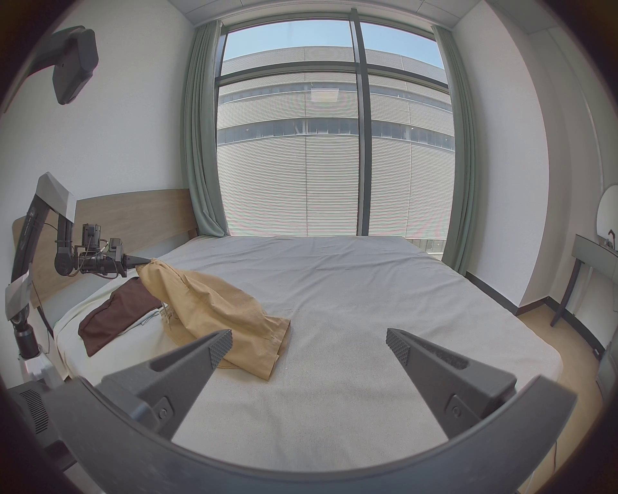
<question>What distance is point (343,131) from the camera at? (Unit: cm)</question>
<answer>131.9cm</answer>
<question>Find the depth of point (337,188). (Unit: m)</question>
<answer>1.469m</answer>
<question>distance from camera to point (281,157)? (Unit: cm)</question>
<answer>137.8cm</answer>
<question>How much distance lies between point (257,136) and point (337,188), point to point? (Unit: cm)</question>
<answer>88.8cm</answer>
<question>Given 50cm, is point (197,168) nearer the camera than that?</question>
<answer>no</answer>
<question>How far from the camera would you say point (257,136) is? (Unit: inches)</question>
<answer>51.7in</answer>
